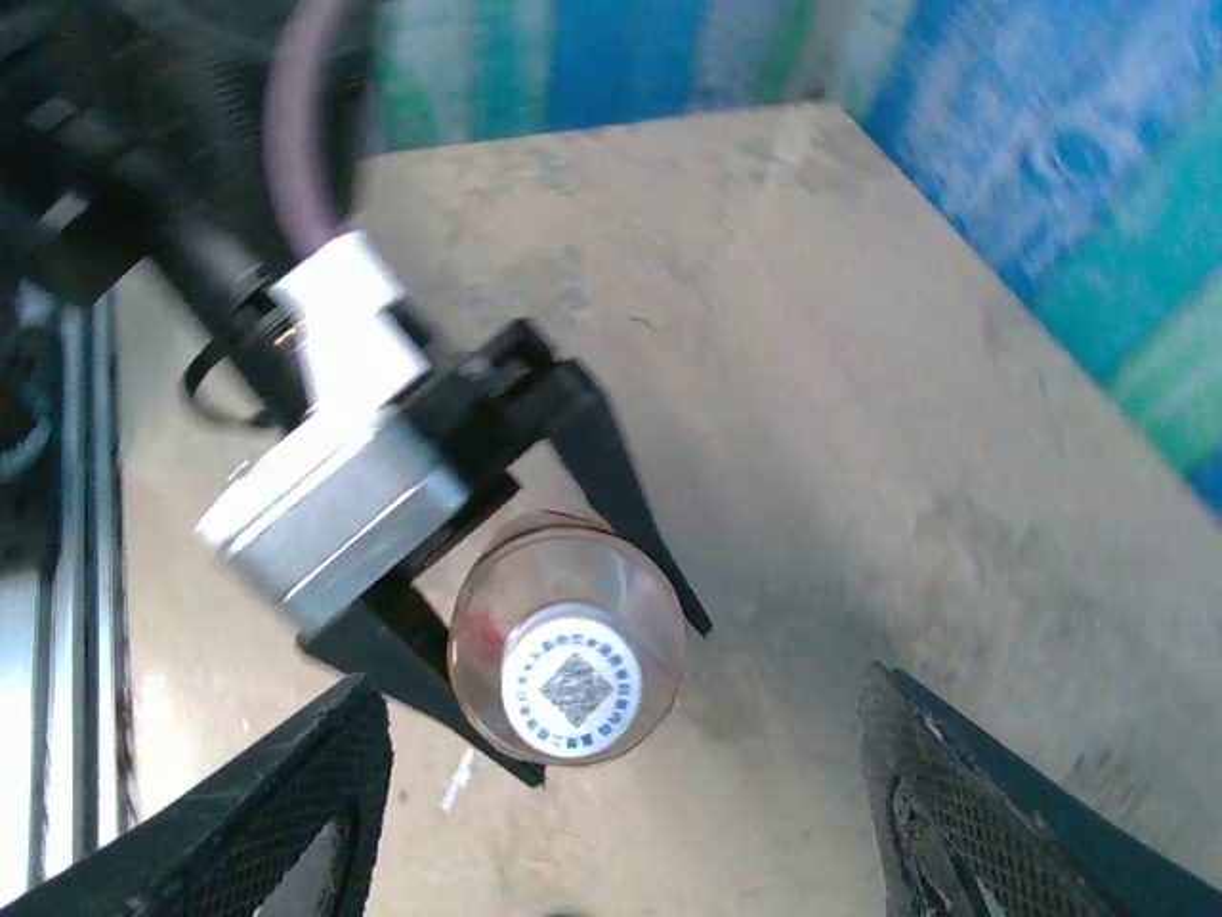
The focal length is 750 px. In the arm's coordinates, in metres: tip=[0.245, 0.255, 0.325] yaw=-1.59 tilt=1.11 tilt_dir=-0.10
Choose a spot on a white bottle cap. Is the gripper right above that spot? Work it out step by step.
White bottle cap: pixel (569, 673)
Where the gripper would land: (530, 907)
Error right in the picture: about -0.003 m
Error up in the picture: about 0.025 m
Picture right, in the arm's axes = (cos(yaw), sin(yaw)) = (cos(-1.59), sin(-1.59)) = (-0.019, -1.000)
Picture up, in the arm's axes = (-sin(yaw), cos(yaw)) = (1.000, -0.019)
Move = error right * picture right + error up * picture up = -0.003 * (-0.019, -1.000) + 0.025 * (1.000, -0.019) = (0.025, 0.003) m
Target = tip + move = (0.245, 0.255) + (0.025, 0.003) = (0.270, 0.258) m
Distance to move = sqrt(0.025^2 + 0.003^2) = 0.025 m
Lined up (within 0.02 m)? 0.025 >= 0.02, so no
